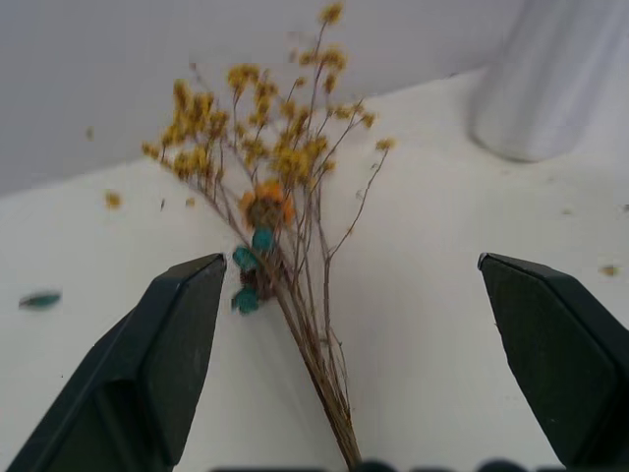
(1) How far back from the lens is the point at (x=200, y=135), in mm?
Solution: Looks like 292 millimetres.
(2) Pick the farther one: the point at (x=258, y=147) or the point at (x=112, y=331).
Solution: It's the point at (x=258, y=147).
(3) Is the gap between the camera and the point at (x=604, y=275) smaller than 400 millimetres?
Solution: Yes.
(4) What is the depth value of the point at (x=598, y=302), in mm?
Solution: The point at (x=598, y=302) sits about 71 millimetres away.
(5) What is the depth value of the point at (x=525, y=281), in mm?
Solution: Roughly 83 millimetres.
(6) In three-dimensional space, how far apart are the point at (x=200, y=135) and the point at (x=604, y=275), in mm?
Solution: Roughly 287 millimetres.
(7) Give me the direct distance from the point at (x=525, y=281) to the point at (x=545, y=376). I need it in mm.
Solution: approx 19 millimetres
